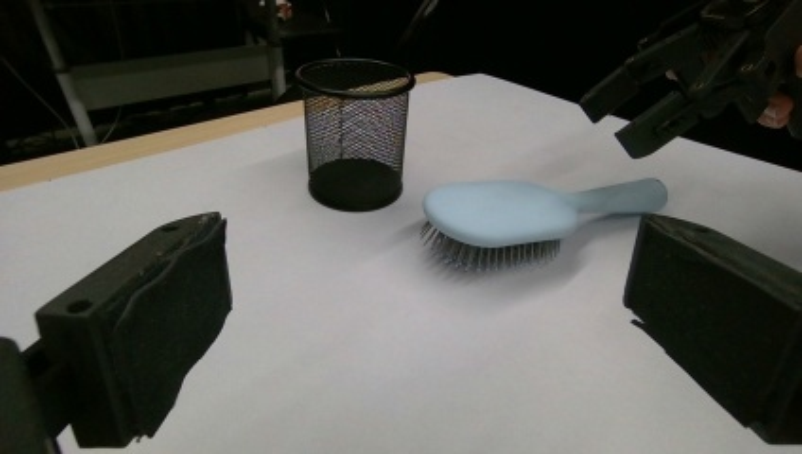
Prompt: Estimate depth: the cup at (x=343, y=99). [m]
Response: roughly 0.280 meters

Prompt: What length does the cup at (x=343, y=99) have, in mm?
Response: roughly 127 millimeters

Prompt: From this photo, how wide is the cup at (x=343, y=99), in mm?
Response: roughly 76 millimeters

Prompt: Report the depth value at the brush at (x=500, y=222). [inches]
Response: roughly 10.8 inches

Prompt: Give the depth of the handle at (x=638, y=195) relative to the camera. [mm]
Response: roughly 360 millimeters

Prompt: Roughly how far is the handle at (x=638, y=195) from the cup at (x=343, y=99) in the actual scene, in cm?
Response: roughly 26.8 centimeters

